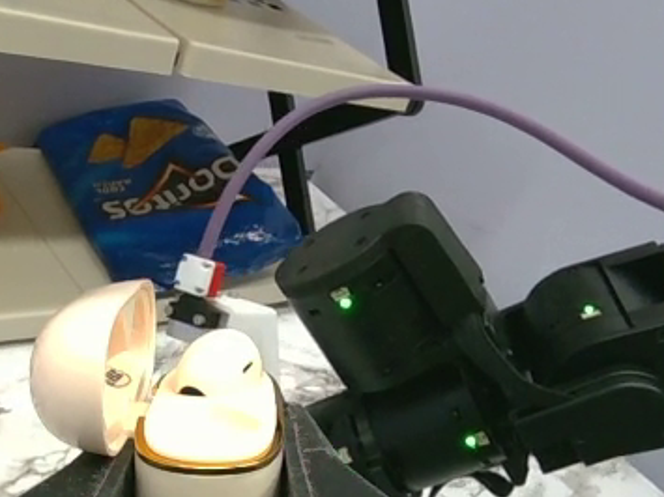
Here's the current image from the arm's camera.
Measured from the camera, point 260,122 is 92.6 cm away.
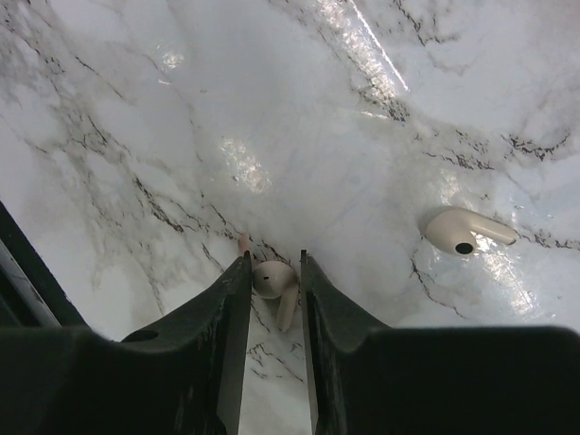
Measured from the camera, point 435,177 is 13.8 cm away.
